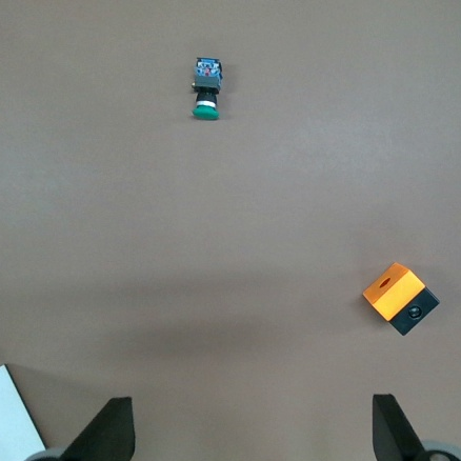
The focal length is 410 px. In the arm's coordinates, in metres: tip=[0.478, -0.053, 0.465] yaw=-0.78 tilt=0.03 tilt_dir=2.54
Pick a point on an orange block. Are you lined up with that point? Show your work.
Orange block: at (399, 297)
Spot straight below the gripper: (279, 256)
Gap right in the picture ≈ 0.166 m
Gap up in the picture ≈ -0.050 m
Picture right, in the arm's axes = (cos(yaw), sin(yaw)) = (cos(-0.78), sin(-0.78)) = (0.711, -0.703)
Picture up, in the arm's axes = (-sin(yaw), cos(yaw)) = (0.703, 0.711)
Move = gap right × picture right + gap up × picture up = 0.166 × (0.711, -0.703) + (-0.050) × (0.703, 0.711) = (0.083, -0.152) m
New position = tip + move = (0.478, -0.053) + (0.083, -0.152) = (0.561, -0.205) m
Distance to move = √(0.083² + (-0.152)²) = 0.173 m
Lined up (within 0.02 m)? 0.173 ≥ 0.02, so no
